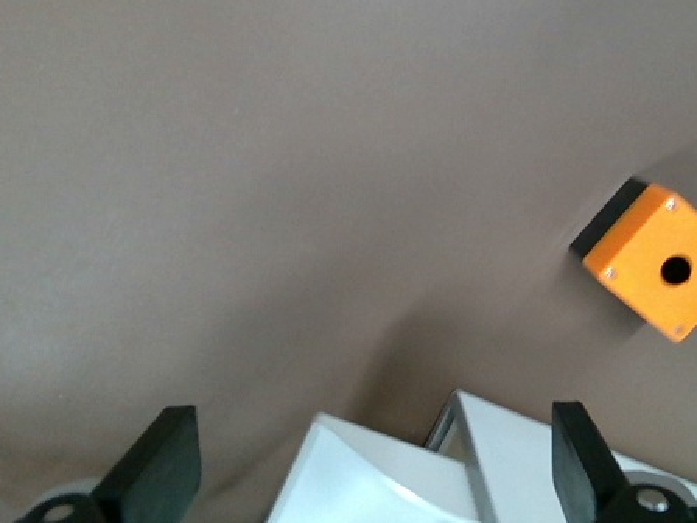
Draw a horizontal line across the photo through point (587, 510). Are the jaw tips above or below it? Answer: above
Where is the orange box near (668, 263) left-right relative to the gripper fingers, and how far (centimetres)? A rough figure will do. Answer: right: 18 centimetres
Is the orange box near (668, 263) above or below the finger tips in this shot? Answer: above
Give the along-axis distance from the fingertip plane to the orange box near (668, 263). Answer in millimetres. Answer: 230 millimetres
